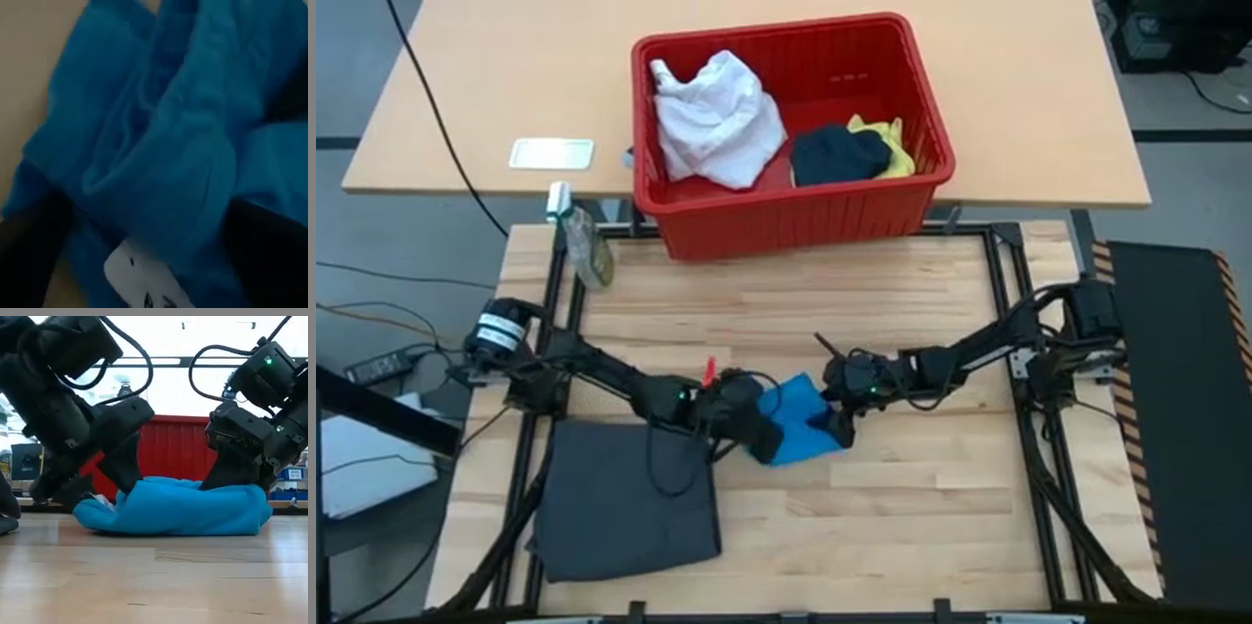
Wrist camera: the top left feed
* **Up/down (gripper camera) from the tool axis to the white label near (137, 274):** down
